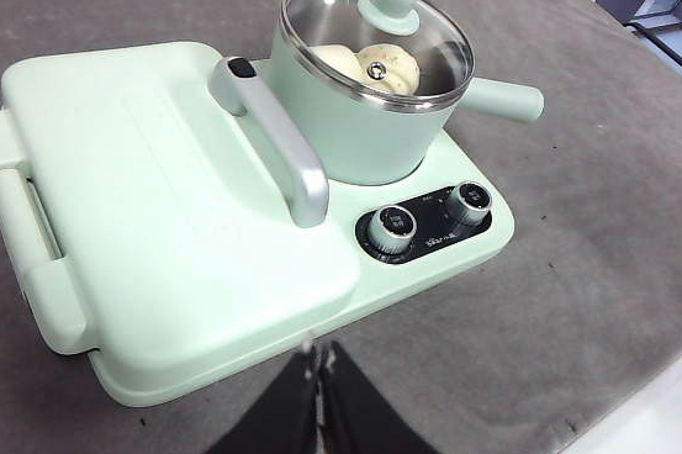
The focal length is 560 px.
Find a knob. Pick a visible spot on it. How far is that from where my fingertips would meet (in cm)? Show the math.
Where the fingertips would meet: pixel (324, 360), depth ≈ 12.3 cm
Knob: pixel (390, 0), depth ≈ 40.0 cm
Ahead = object depth - fingertip depth = 40.0 - 12.3 = 27.7 cm
Right of the fingertips ≈ 4.9 cm
Down from the fingertips ≈ -19.1 cm
Straight-line distance = √(ahead² + right² + down²) = √(27.7² + 4.9² + (-19.1)²) = 34.0 cm
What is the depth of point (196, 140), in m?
0.387
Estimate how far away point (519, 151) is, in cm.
64.0
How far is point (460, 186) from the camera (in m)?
0.458
